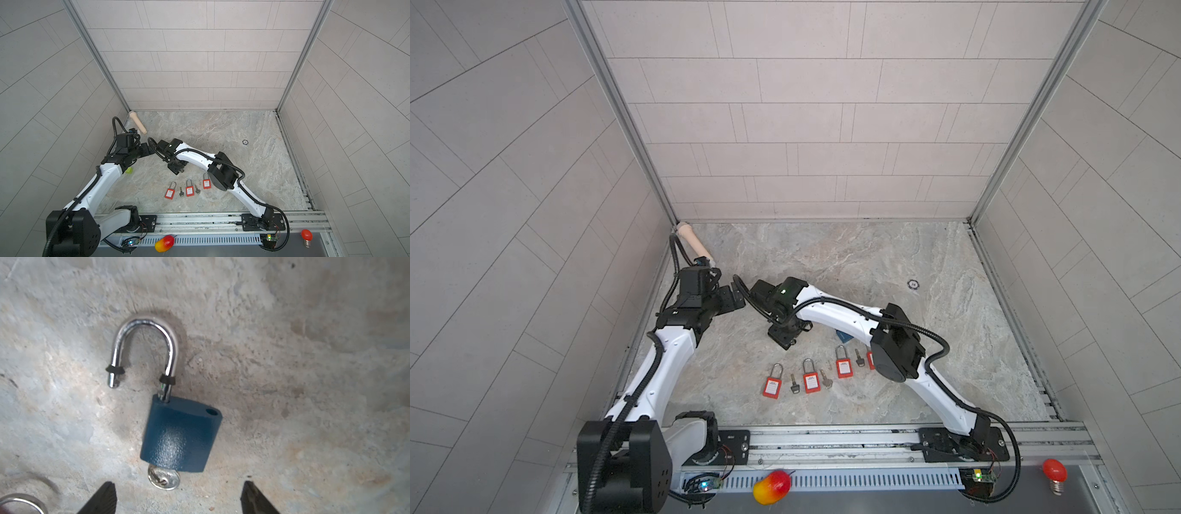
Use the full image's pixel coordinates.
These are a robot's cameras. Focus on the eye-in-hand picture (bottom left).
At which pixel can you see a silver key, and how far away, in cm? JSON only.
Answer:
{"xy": [163, 479], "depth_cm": 12.4}

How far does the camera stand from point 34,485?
0.106 m

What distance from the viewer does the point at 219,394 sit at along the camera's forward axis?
0.112 meters

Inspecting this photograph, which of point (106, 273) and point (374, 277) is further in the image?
point (374, 277)

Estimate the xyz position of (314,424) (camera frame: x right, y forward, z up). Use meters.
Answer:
(0.066, 0.133, -0.023)

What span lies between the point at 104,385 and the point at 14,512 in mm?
109

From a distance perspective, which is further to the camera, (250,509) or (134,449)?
(134,449)

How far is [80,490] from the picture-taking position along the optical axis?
11.5 centimetres

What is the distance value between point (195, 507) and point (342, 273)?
152mm

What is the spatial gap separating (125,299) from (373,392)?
0.486 ft

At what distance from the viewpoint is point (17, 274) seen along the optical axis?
0.070 meters

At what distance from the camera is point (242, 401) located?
0.382 feet

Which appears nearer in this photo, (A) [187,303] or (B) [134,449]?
(A) [187,303]

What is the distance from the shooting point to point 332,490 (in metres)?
0.159

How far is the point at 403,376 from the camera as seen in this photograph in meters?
0.133

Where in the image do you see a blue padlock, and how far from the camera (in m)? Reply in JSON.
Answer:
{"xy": [178, 436], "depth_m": 0.097}

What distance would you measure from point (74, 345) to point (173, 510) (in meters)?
0.120

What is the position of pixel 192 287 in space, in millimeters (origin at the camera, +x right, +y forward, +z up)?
(-6, 89, 42)

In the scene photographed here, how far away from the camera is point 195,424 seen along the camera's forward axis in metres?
0.098
